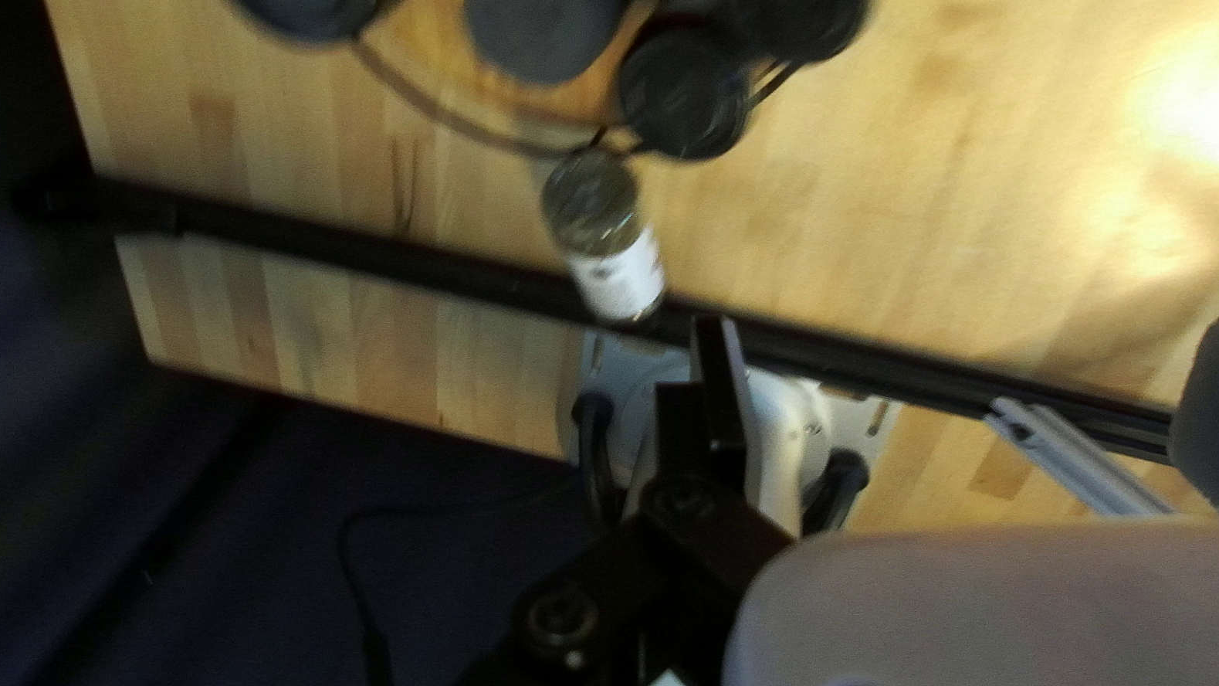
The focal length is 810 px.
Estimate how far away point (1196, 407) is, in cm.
14.6
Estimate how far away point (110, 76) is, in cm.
44.6
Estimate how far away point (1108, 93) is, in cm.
35.0
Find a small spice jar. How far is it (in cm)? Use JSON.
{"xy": [622, 278], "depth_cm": 37.9}
